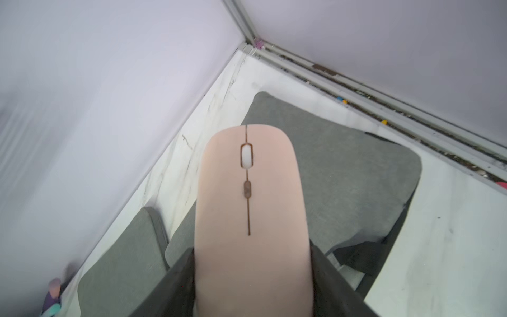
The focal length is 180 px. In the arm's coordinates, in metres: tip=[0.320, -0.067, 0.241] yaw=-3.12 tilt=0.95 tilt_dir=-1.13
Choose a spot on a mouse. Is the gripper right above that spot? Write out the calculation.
Mouse: at (250, 219)
Going straight down, the gripper lands at: (251, 258)
Error right in the image ≈ 0.009 m
Error up in the image ≈ 0.017 m
Image right, in the arm's axes = (cos(yaw), sin(yaw)) = (cos(-3.12), sin(-3.12)) = (-1.000, -0.022)
Image up, in the arm's axes = (-sin(yaw), cos(yaw)) = (0.022, -1.000)
Move = error right * image right + error up * image up = 0.009 * (-1.000, -0.022) + 0.017 * (0.022, -1.000) = (-0.009, -0.017) m
Target = tip + move = (0.320, -0.067) + (-0.009, -0.017) = (0.311, -0.084) m
Distance to move = sqrt((-0.009)^2 + (-0.017)^2) = 0.019 m
Lined up (within 0.02 m)? 0.019 < 0.02, so yes
